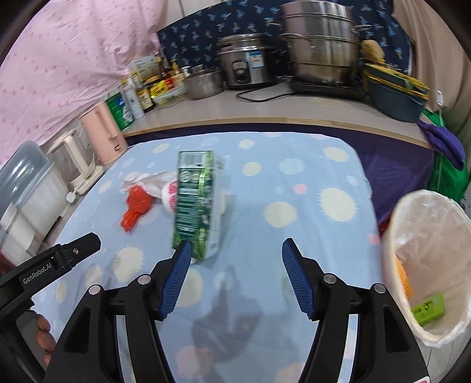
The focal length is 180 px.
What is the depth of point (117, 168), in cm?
46.2
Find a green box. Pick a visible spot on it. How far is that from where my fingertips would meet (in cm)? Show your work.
Where the fingertips would meet: at (238, 248), depth ≈ 12.9 cm
Green box: at (198, 213), depth ≈ 18.9 cm
Ahead = object depth − fingertip depth = 18.9 − 12.9 = 6.0 cm
Right of the fingertips ≈ -4.1 cm
Down from the fingertips ≈ -2.0 cm
Distance = √(ahead² + right² + down²) = √(6.0² + (-4.1)² + (-2.0)²) = 7.5 cm
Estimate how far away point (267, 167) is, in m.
0.322
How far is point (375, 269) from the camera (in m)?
0.166
